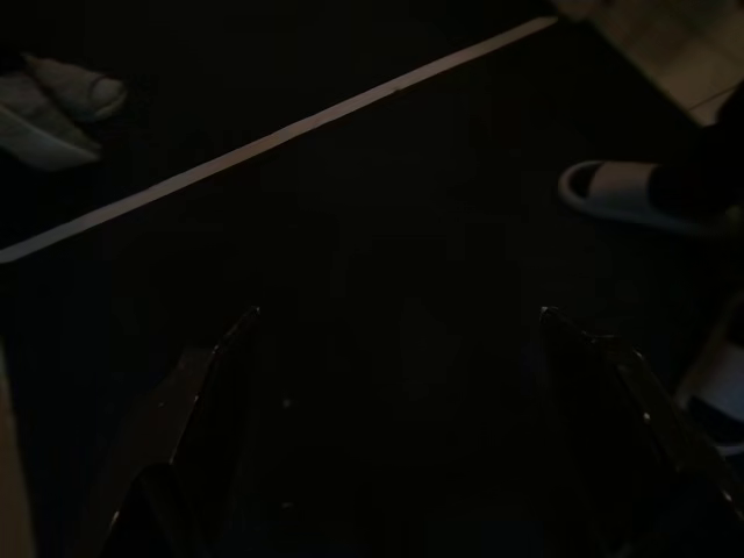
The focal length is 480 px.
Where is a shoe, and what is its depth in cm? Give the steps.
Pixel: (40, 136)
Edge pixels: (13, 154), (59, 108)
Span in pixels = sqrt((59 - 13)^2 + (154 - 108)^2) = 65 px
Real span ≈ 8.7 cm
Distance from the camera = focal length * real span / span in pixels = 480 * 8.7 / 65 = 64.2 cm
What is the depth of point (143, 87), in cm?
79.9
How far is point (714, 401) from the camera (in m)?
0.546
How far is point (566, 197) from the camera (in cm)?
68.3
